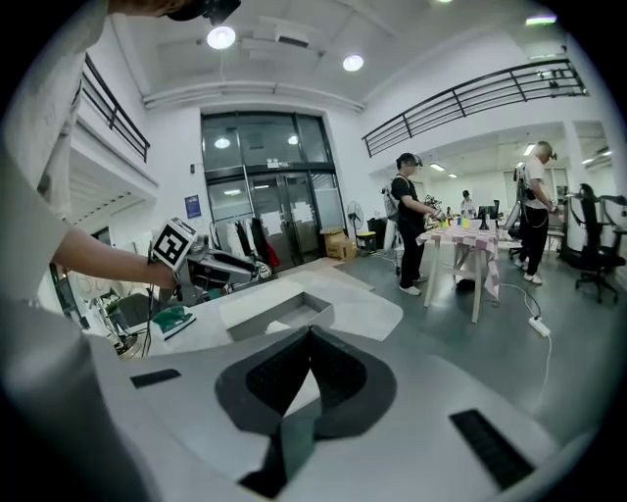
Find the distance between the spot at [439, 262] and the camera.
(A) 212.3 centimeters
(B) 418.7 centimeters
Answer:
(A)
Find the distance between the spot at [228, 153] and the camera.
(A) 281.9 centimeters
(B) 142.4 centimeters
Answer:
(A)
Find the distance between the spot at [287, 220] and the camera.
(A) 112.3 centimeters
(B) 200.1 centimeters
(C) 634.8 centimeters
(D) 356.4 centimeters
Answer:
(D)
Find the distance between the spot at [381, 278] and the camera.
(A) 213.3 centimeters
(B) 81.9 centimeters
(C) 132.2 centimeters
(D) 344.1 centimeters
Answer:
(A)
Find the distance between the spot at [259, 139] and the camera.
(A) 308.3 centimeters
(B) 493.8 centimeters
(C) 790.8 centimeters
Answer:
(A)
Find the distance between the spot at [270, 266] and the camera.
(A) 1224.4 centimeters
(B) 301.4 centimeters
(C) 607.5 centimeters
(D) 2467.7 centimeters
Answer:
(B)
